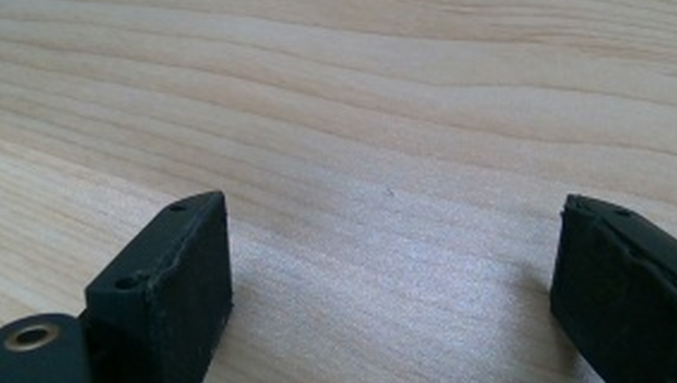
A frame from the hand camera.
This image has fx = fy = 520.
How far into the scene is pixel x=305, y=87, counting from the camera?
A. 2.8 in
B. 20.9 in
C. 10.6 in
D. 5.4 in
D.
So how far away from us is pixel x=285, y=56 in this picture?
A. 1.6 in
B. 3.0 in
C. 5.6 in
C.
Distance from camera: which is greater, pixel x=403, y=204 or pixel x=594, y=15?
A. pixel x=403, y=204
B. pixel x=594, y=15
B.
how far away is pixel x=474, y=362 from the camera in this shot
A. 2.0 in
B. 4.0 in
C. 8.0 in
B.
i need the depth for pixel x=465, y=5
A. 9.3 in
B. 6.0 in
B.
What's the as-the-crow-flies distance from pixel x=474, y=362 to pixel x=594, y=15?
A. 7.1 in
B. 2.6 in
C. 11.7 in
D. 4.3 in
D.
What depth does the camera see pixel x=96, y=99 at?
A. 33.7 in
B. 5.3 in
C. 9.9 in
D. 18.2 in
B.
